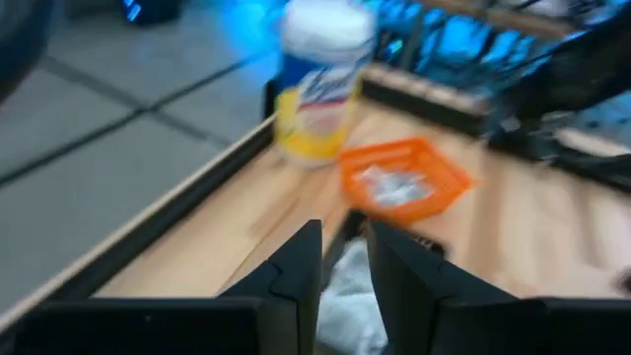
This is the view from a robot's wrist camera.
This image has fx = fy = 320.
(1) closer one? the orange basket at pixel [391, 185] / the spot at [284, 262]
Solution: the spot at [284, 262]
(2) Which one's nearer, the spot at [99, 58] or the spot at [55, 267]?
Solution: the spot at [55, 267]
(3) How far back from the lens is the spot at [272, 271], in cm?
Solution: roughly 6.8 centimetres
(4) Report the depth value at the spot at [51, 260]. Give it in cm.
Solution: roughly 122.2 centimetres
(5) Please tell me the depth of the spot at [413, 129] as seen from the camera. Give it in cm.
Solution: roughly 62.0 centimetres
